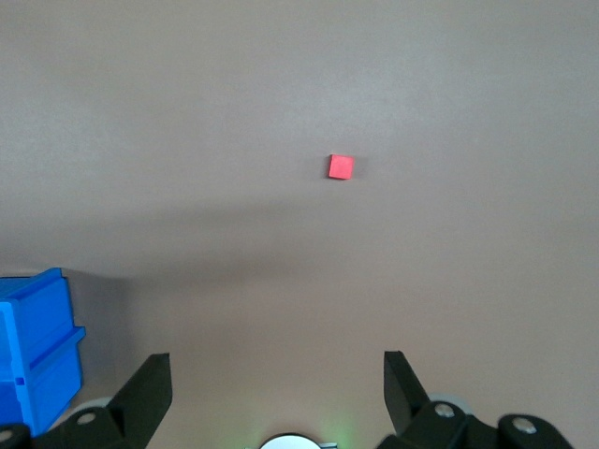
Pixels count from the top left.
true distance point (274, 398) to point (253, 67) (centimetres) = 60.1
nearer item, point (164, 431) vs point (107, 33) = point (107, 33)
estimated depth of point (253, 67) (centimetres) = 57.5
point (61, 253) observed depth (centimetres) = 64.4
